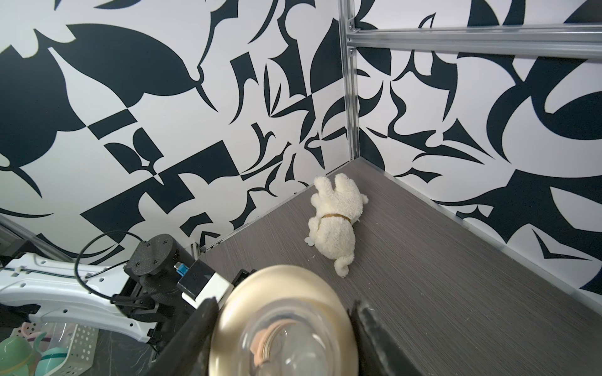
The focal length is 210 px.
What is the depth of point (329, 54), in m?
0.663
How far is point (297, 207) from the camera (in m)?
0.776
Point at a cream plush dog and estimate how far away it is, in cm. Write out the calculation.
Position in the image: (339, 202)
Edge pixels: (325, 256), (345, 175)
Apparent size = √((345 - 325)² + (256 - 175)²) = 83 px
Physical size ≈ 23.2 cm
Distance = focal length × physical size / apparent size = 210 × 23.2 / 83 = 58.7 cm
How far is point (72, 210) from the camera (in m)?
0.565
